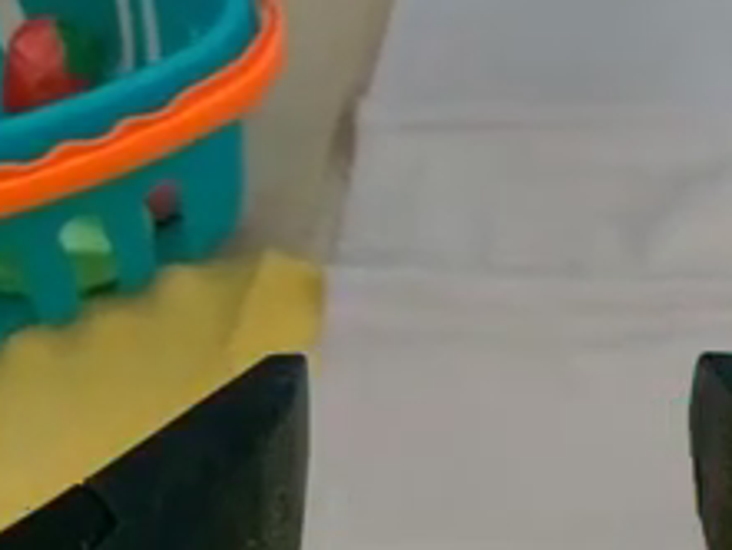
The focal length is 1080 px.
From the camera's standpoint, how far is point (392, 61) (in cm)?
48.3

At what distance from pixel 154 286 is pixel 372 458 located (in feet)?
0.369

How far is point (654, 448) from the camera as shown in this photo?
29.6 centimetres

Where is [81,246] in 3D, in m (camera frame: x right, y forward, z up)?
(-0.087, 0.335, 0.009)

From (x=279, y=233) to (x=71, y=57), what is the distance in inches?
5.54

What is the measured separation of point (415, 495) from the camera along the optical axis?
29.3 cm

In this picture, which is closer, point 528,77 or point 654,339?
point 654,339

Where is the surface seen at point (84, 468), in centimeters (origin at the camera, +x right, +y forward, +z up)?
(-8.1, 31.6, -5.5)

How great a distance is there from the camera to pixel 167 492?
75mm

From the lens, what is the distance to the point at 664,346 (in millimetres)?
326

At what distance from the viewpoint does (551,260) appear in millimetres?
363

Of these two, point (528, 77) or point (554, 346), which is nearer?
point (554, 346)

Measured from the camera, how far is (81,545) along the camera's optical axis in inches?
2.69

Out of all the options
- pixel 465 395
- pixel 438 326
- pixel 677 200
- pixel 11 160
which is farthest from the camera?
pixel 677 200

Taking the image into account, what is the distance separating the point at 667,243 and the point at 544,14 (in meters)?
0.180

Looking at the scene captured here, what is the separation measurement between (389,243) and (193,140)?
0.266 ft

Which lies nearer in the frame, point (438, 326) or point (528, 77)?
point (438, 326)

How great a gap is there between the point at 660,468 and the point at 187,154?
17.1 cm

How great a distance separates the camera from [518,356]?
32.9cm

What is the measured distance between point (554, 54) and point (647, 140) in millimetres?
79

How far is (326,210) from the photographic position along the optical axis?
40.2 cm

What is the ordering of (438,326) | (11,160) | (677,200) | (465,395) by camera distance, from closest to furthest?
(11,160)
(465,395)
(438,326)
(677,200)

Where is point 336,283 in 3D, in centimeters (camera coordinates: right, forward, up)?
(-1.0, 36.4, -0.2)
